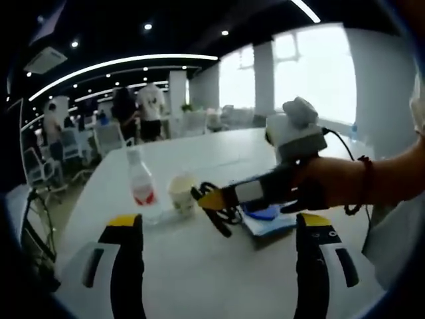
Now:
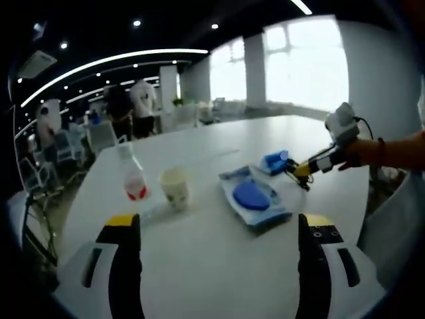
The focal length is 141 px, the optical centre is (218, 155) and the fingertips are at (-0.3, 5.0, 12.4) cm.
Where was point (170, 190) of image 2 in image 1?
[178, 197]
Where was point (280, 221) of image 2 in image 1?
[287, 232]
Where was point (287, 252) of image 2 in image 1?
[292, 263]
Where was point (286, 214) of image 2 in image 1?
[293, 225]
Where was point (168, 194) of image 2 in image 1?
[175, 201]
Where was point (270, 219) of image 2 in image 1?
[277, 230]
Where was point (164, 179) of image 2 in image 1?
[172, 186]
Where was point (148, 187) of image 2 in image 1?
[155, 193]
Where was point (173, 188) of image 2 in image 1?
[181, 195]
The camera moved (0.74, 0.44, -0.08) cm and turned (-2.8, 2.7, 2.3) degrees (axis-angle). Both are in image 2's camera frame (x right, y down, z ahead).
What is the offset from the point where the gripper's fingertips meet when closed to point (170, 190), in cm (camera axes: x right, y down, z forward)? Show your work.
In image 1: (178, 197)
Lens distortion: small
Without the rotation = (178, 197) rotated by (2.8, -2.7, -2.3) degrees = (173, 192)
Shift in x = 173 − 170 = 3 px, too small to triangulate
Depth by eye ≈ 27.0 cm
Right of the camera ≈ -9.6 cm
Down from the camera ≈ 7.0 cm
From the fingertips = (right, down, depth) − fingertips = (-9.6, 7.0, 27.0) − (-0.3, 5.0, 12.4) = (-9.3, 2.0, 14.6) cm
If I closed now, would that point be between the fingertips? no
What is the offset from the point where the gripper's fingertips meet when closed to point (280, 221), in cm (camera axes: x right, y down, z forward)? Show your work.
In image 1: (287, 232)
Lens distortion: too large to triangulate
Depth by eye ≈ 25.4 cm
Right of the camera ≈ 13.2 cm
Down from the camera ≈ 13.9 cm
From the fingertips = (right, down, depth) − fingertips = (13.2, 13.9, 25.4) − (-0.3, 5.0, 12.4) = (13.5, 8.9, 13.0) cm
If I closed now, would that point be between the fingertips? no
